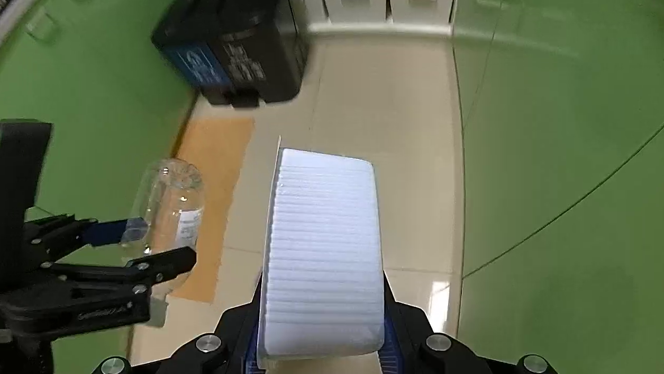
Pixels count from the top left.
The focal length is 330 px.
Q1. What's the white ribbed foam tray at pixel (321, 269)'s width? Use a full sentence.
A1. The white ribbed foam tray at pixel (321, 269) has a width of 0.038 meters.

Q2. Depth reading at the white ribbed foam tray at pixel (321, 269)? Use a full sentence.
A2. Looking through the camera, the white ribbed foam tray at pixel (321, 269) is about 0.100 meters away.

